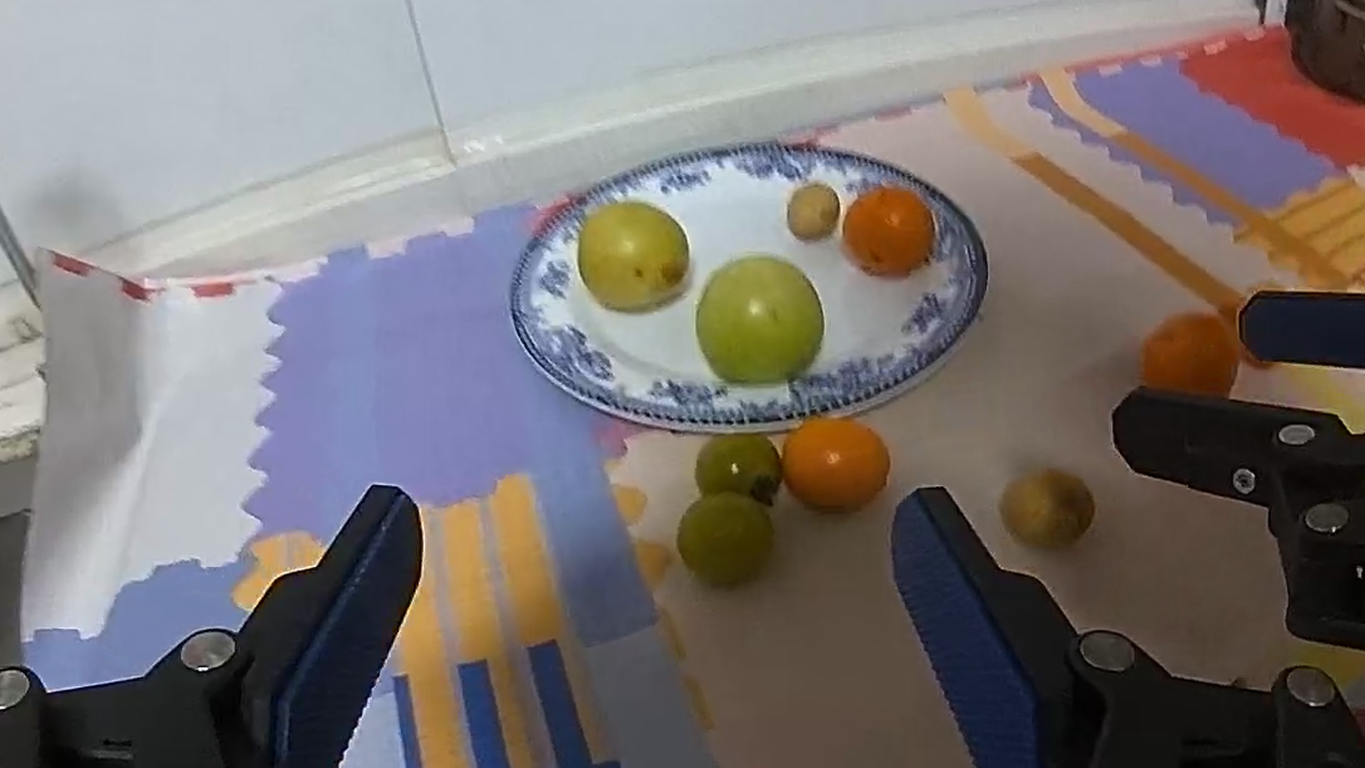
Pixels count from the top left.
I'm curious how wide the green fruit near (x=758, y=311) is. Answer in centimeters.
Roughly 4.8 cm
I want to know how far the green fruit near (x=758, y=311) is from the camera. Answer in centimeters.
Roughly 28.1 cm
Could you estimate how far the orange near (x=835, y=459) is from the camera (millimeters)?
Roughly 236 mm
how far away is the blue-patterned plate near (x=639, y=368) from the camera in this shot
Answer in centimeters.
Roughly 31.0 cm
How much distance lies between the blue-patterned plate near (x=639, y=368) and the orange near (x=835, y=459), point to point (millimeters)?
Roughly 100 mm
